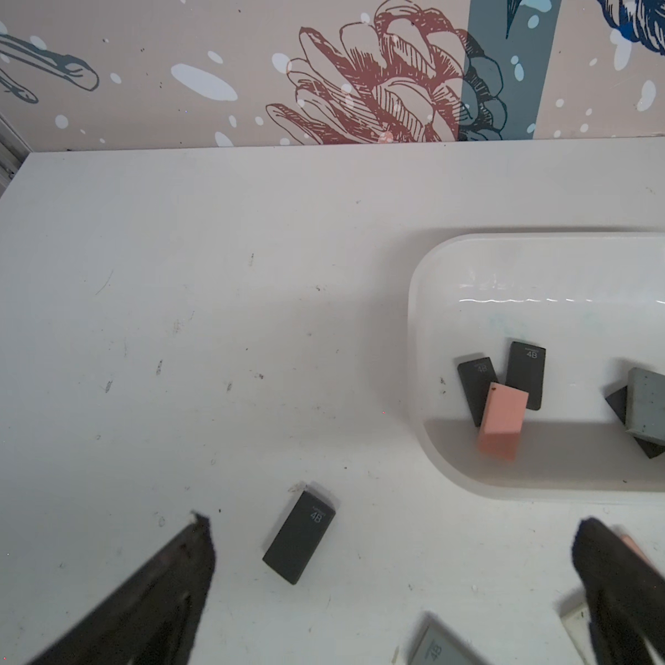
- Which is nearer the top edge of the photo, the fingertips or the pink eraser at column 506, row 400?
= the pink eraser at column 506, row 400
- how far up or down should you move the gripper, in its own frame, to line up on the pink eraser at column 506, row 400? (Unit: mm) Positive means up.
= -68
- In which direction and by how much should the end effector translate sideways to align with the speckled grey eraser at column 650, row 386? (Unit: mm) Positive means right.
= 180
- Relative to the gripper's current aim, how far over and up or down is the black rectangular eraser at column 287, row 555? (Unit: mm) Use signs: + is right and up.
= [-62, -136]
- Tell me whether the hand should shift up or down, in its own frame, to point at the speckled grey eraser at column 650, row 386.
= down
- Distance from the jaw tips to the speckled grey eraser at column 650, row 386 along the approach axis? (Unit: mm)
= 148
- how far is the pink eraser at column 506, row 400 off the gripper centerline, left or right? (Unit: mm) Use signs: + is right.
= 80
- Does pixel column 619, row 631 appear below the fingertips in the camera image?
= yes
